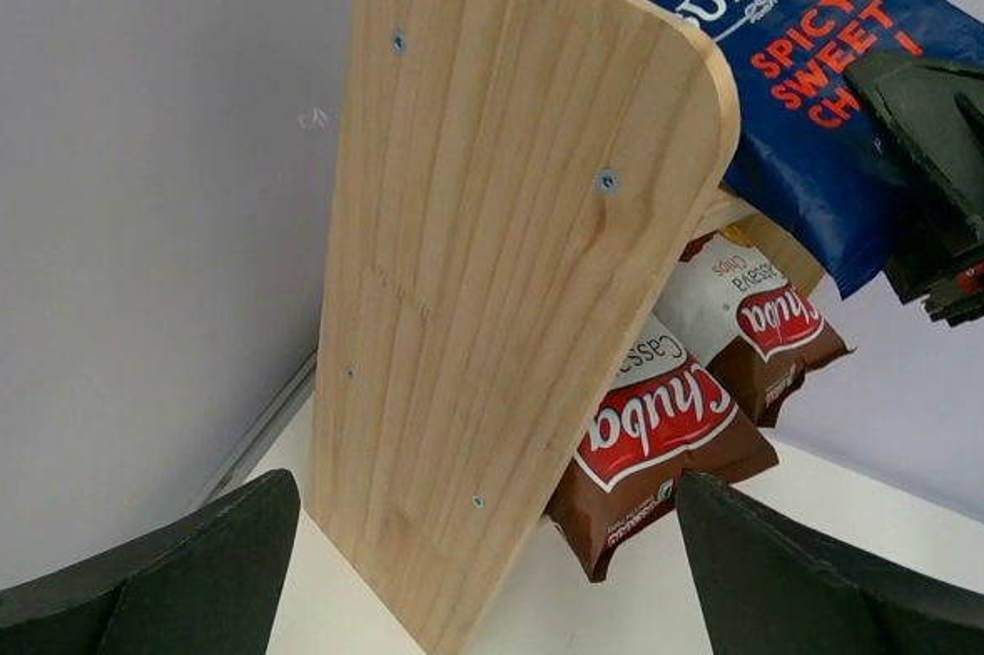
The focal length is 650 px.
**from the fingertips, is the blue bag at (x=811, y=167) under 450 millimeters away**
Yes.

